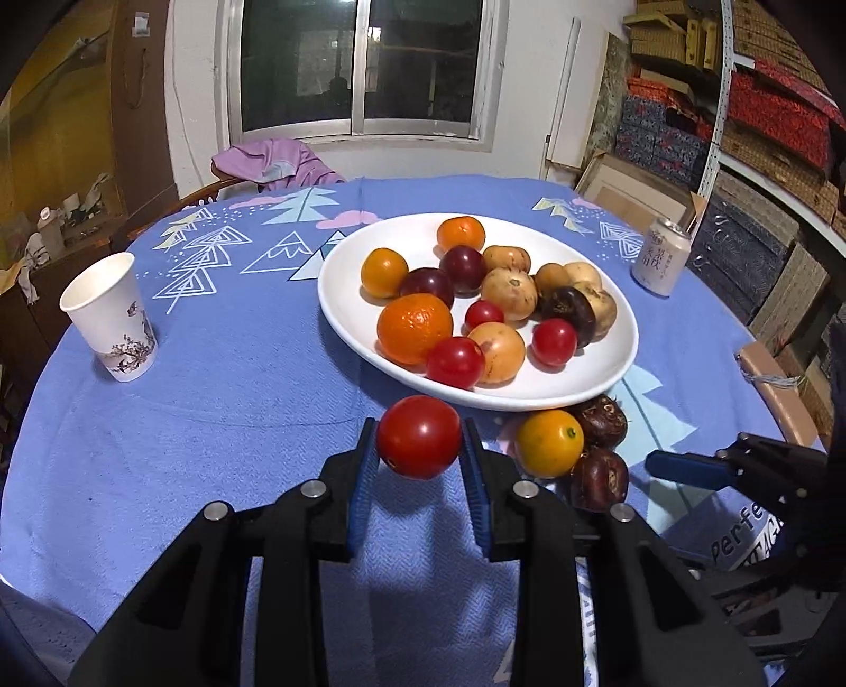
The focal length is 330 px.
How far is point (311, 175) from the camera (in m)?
0.853
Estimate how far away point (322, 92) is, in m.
1.016
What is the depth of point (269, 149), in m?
0.825
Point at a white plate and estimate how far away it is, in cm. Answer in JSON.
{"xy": [345, 270], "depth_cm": 25.5}
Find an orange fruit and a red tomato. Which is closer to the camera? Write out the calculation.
Orange fruit: pixel (456, 230), depth ≈ 28.6 cm
Red tomato: pixel (418, 433), depth ≈ 10.2 cm
Compare the depths: 10.2 < 28.6
Closer to the camera: red tomato
